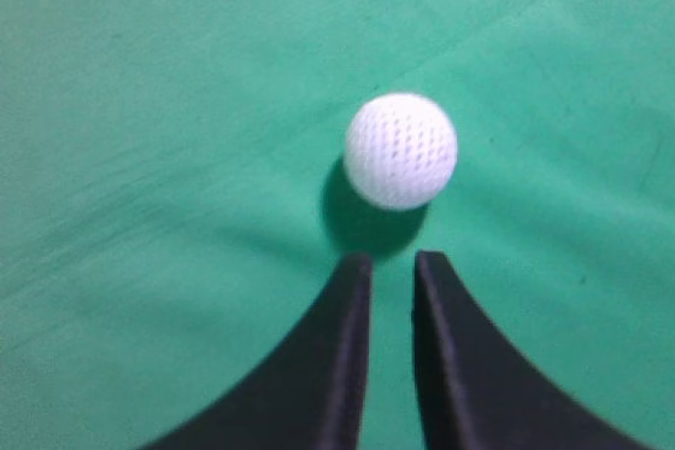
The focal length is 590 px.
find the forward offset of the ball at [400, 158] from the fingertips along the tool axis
0.081 m

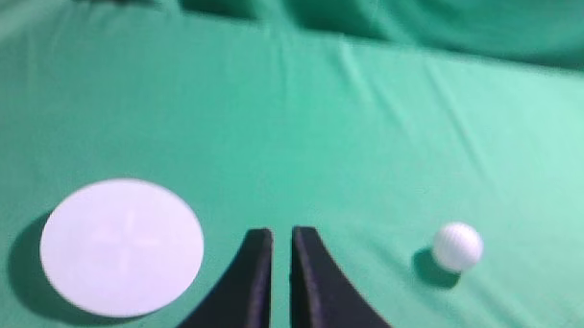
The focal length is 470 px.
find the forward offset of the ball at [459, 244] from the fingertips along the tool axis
0.238 m

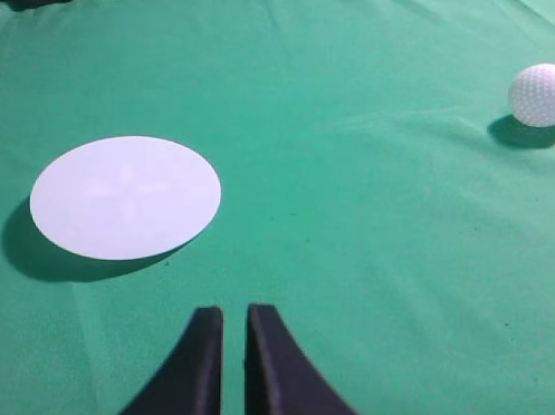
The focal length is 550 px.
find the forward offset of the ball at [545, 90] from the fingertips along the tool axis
0.244 m

